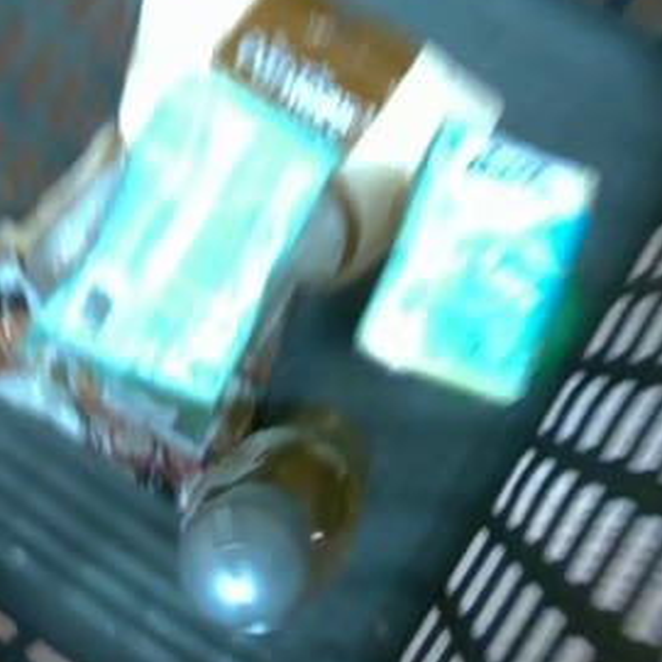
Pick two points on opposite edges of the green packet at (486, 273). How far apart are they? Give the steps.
Physical span ≈ 7.7 cm
Edges: (444, 383), (536, 149)
Span in pixels = sqrt((536 - 444)^2 + (383 - 149)^2) = 251 px
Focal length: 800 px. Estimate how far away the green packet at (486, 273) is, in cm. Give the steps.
Distance = focal length * physical span / span in pixels = 800 * 7.7 / 251 = 24.5 cm
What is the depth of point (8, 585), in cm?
34.5
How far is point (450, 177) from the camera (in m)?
0.242
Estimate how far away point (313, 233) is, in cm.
32.6
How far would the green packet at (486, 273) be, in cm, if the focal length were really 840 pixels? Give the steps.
Distance = focal length * physical span / span in pixels = 840 * 7.7 / 251 = 25.8 cm
